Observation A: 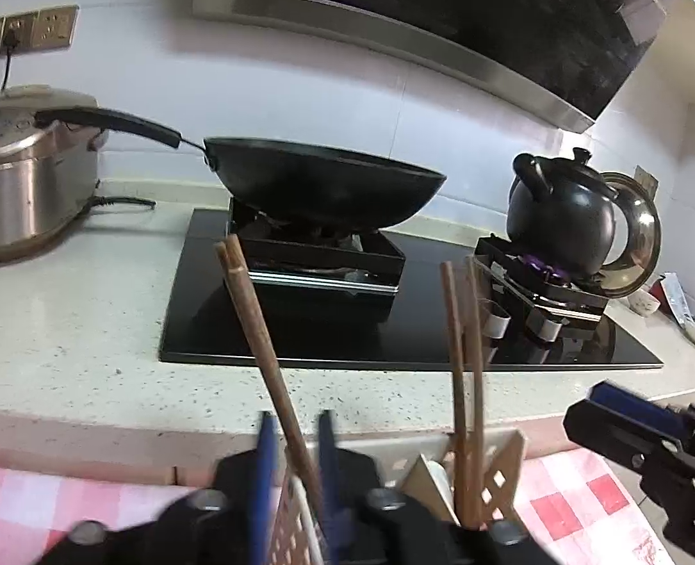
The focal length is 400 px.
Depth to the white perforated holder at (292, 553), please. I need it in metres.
Approximately 0.142 m
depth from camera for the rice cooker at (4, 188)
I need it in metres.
Approximately 0.308 m
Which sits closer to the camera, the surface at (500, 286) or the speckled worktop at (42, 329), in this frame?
The speckled worktop at (42, 329)
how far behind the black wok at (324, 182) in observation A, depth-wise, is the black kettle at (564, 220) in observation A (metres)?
Approximately 0.184 m
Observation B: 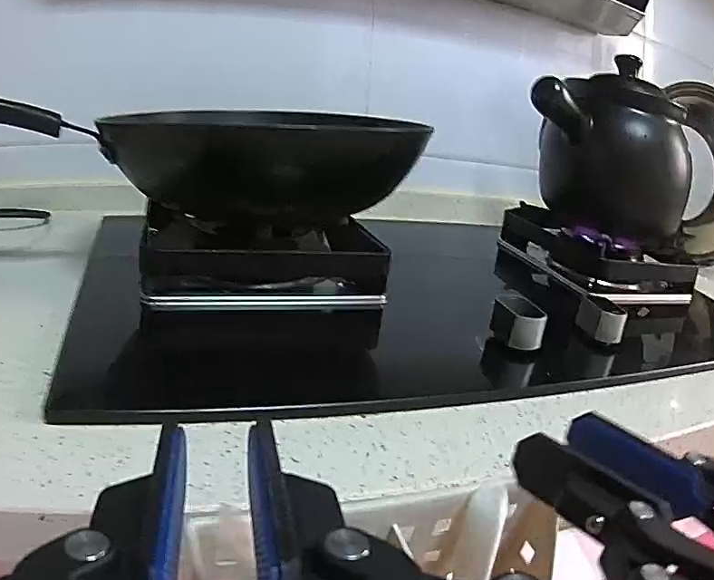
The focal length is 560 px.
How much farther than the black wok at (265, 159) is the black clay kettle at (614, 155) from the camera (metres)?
Approximately 0.194 m
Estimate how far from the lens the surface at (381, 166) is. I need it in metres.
Approximately 0.439 m
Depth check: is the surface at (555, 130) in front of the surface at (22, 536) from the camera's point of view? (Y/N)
N
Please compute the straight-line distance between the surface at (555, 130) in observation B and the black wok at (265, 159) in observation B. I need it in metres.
Approximately 0.400 m
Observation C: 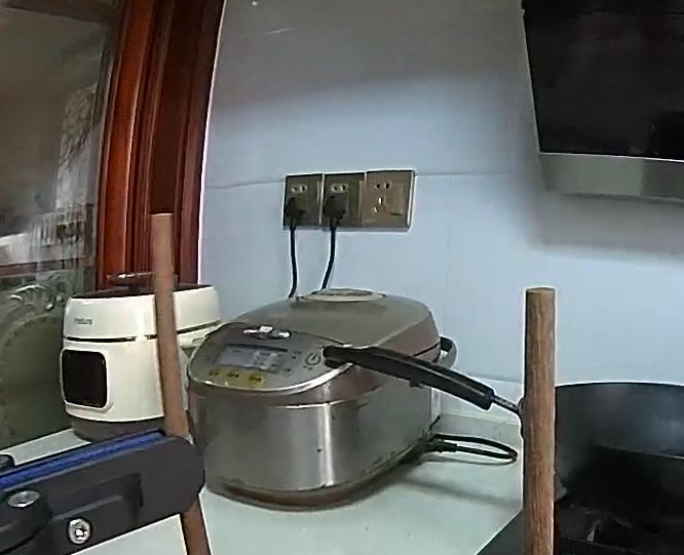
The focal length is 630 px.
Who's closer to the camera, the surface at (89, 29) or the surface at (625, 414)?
The surface at (625, 414)
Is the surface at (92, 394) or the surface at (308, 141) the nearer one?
The surface at (92, 394)
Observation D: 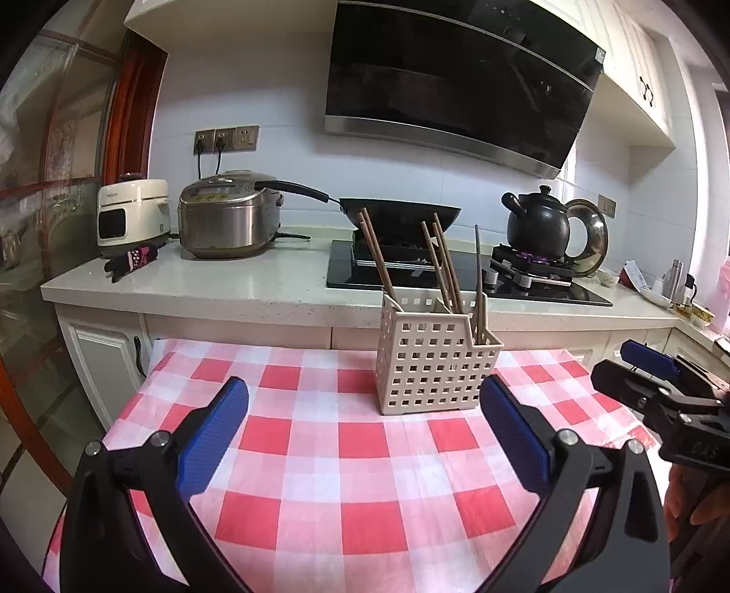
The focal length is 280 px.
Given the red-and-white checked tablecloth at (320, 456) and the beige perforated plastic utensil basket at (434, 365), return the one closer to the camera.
The red-and-white checked tablecloth
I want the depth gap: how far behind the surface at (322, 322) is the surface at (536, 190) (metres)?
Approximately 0.538 m
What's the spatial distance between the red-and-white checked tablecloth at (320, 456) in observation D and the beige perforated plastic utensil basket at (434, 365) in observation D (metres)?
Approximately 0.167 m
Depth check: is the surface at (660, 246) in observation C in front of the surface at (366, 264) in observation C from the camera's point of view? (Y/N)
Y
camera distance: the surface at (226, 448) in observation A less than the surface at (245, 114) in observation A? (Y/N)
Y
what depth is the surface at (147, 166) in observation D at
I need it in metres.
Approximately 0.783 m
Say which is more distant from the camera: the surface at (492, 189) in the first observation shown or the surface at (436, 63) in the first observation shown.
The surface at (492, 189) in the first observation shown
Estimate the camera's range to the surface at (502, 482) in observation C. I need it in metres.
Approximately 0.742 m
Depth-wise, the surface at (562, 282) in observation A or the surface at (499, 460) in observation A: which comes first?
The surface at (499, 460) in observation A
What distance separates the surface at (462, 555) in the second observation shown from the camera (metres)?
Approximately 0.195 m
